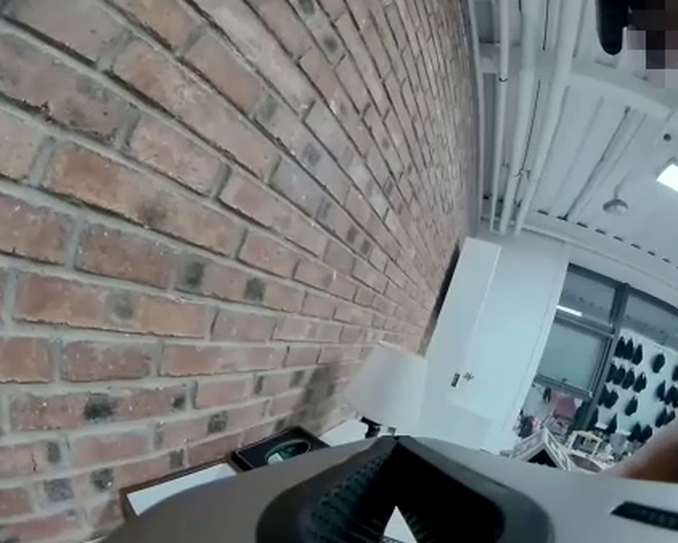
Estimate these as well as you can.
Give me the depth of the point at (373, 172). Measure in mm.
578 mm
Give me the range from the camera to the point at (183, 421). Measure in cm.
31.2 cm
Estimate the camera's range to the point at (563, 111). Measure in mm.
1154 mm
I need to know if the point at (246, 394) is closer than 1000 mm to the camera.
yes
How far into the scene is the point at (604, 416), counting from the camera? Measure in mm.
1452 mm
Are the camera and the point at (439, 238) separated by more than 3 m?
no
